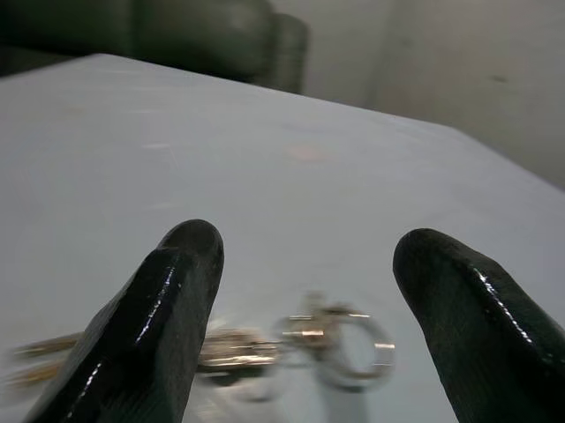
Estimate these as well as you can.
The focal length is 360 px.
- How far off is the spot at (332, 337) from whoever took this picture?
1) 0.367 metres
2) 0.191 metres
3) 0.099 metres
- 2) 0.191 metres
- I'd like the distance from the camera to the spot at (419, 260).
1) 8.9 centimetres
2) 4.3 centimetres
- 1) 8.9 centimetres
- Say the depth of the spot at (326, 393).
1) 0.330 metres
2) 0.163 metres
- 2) 0.163 metres
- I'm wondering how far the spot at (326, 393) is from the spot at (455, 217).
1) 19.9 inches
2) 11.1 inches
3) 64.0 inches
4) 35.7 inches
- 2) 11.1 inches
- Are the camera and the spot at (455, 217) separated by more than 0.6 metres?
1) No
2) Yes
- 1) No
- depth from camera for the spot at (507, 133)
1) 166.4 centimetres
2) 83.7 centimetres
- 2) 83.7 centimetres
